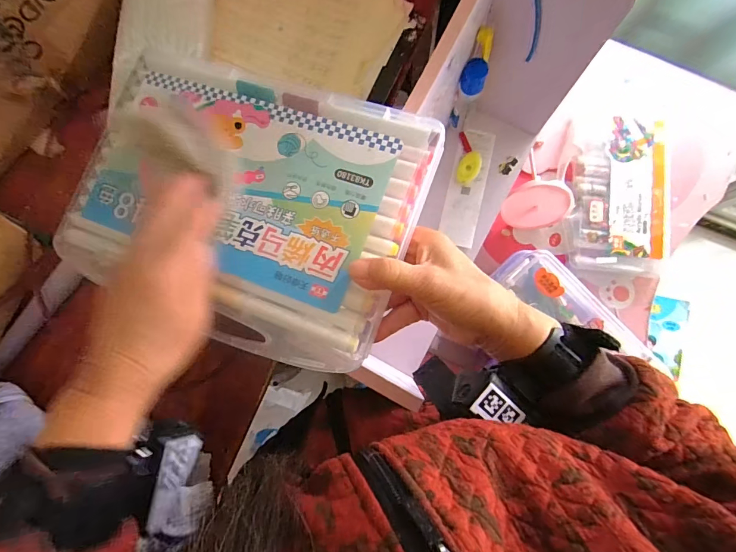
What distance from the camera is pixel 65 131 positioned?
0.387m

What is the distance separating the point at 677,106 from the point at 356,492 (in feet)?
2.761

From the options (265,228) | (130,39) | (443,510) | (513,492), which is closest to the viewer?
(443,510)

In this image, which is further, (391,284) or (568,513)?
(391,284)

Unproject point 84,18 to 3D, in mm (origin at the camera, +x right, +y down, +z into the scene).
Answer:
(-256, -233, 347)

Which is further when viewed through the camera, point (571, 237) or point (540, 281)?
point (571, 237)

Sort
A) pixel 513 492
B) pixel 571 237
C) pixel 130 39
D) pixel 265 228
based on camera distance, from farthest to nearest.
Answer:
pixel 571 237 → pixel 130 39 → pixel 265 228 → pixel 513 492

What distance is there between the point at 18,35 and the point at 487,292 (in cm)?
42.4

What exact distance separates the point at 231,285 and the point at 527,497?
224 mm

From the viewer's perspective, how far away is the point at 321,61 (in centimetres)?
37.4

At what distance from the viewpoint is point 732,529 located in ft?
0.493

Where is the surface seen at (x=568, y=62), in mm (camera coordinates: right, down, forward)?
(210, -225, 403)

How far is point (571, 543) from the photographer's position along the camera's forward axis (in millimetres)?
155

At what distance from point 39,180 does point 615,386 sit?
0.542 metres

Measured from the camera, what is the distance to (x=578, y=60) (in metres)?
0.399

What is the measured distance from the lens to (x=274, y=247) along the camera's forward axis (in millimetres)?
281

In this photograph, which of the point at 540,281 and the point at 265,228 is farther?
the point at 540,281

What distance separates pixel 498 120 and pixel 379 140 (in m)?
0.310

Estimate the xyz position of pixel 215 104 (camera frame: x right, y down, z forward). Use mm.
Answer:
(-122, -138, 309)

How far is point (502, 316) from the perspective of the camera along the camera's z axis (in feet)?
0.826

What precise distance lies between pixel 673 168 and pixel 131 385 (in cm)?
83.5

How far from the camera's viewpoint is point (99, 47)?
37.1cm

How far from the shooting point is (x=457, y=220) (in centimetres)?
52.0
